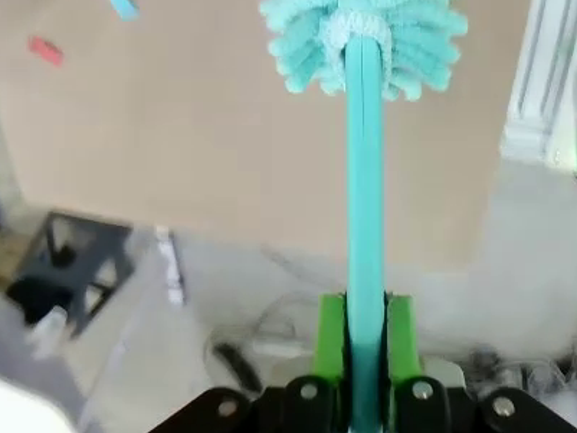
The scene depth at the point at column 419, row 396 is 10.2 centimeters.
The depth of the point at column 262, row 180 is 56.7 centimeters.
In camera coordinates, the point at column 331, row 322 has a depth of 12.9 centimeters.
The distance from the camera to the point at column 413, row 72 comes out to 14.8 centimeters.
The photo places the point at column 281, row 327 at a depth of 201.6 centimeters.
distance from the point at column 413, row 72 to the point at column 331, row 322 is roughly 7.7 centimeters
The distance between the lens and the point at column 520, row 167 is 138.3 centimeters.
